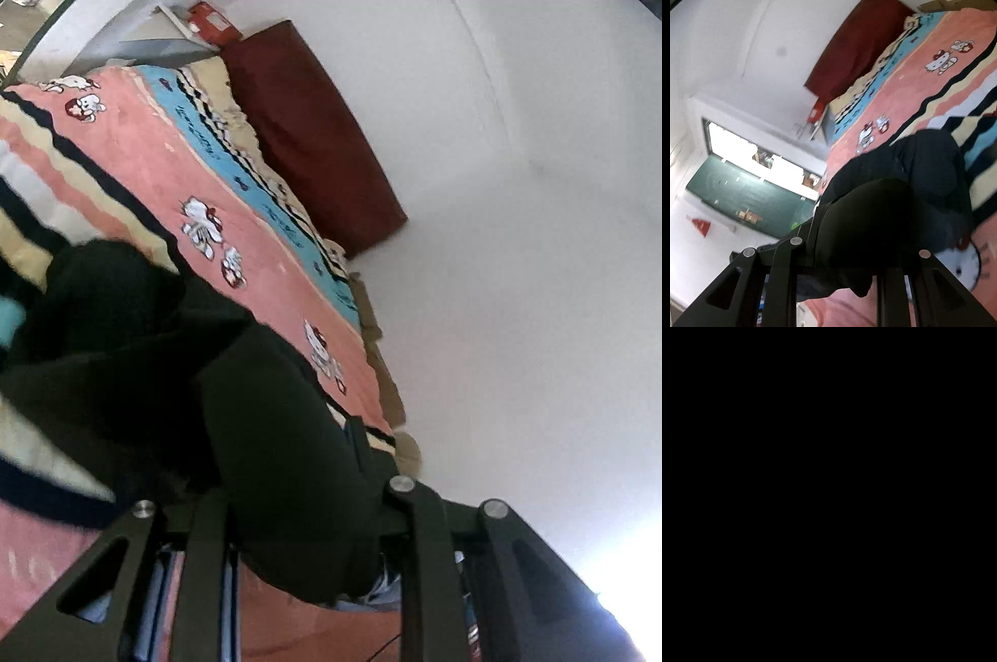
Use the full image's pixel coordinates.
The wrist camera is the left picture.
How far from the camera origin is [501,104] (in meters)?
1.385

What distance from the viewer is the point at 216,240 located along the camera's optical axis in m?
0.711

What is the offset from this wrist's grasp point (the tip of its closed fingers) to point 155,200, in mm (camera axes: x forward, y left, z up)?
(372, 334, 297)

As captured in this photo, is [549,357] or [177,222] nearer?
[177,222]

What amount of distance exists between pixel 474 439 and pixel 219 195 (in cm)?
122.9

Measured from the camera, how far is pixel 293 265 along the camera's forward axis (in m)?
1.185

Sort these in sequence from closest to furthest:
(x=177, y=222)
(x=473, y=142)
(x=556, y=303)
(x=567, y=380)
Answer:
(x=177, y=222) < (x=567, y=380) < (x=556, y=303) < (x=473, y=142)

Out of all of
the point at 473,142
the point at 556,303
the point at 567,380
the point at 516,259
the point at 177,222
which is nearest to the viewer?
the point at 177,222

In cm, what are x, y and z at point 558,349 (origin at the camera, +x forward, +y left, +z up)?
(106.5, -96.2, -6.5)

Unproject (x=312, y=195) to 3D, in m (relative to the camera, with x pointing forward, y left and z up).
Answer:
(1.665, 0.101, 0.771)

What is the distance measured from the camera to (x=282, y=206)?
53.45 inches

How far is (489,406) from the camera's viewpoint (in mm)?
1106

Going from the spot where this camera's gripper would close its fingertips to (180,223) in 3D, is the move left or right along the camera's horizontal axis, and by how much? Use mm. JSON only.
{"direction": "left", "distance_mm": 309}

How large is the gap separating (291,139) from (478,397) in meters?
1.524

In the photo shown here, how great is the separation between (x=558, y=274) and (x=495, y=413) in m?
0.783

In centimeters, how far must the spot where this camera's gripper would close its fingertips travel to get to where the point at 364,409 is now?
104.9

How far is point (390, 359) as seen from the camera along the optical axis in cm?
147.2

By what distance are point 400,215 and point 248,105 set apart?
117.2 cm

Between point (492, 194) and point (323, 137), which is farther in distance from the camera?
point (492, 194)

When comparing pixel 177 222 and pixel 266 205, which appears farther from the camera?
pixel 266 205

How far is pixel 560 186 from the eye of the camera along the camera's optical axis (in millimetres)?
1496

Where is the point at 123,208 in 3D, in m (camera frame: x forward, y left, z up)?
(0.392, 0.327, 0.201)

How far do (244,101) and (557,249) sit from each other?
1.764m

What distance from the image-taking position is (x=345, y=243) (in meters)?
1.947

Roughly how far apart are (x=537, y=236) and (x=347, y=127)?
1.208 m

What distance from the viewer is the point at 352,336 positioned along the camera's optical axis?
56.70 inches

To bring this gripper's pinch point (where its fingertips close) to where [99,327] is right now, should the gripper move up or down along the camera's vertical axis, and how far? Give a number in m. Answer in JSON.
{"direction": "up", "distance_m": 0.045}
